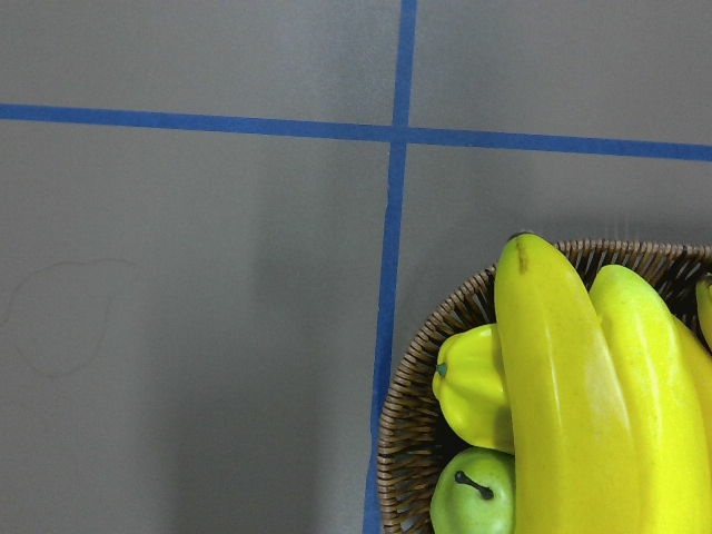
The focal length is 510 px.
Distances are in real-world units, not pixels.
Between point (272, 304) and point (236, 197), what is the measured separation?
2.73 inches

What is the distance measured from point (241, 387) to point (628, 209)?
0.843ft

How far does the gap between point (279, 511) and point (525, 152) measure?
0.856ft

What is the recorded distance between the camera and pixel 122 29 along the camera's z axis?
32.5cm

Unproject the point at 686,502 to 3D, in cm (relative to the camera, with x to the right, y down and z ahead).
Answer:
(12.1, 8.7, 18.6)

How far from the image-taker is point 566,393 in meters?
0.194

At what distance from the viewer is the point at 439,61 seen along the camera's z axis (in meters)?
0.320

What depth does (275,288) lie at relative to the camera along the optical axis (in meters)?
0.311

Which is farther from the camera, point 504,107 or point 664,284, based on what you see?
point 504,107

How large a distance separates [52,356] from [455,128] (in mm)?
282

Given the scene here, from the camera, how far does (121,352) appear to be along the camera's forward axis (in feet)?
1.017

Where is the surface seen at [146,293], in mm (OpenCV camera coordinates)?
(-128, 17, 312)

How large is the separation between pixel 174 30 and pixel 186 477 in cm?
27.6

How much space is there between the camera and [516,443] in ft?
0.674

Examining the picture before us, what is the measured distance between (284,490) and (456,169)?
218 mm

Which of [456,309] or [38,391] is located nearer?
[456,309]

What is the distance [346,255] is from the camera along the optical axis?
31.2 cm

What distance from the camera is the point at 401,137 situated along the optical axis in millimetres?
317

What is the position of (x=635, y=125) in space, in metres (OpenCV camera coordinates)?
(0.172, -0.086, 0.315)

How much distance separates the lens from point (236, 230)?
314 millimetres

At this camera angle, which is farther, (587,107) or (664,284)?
(587,107)
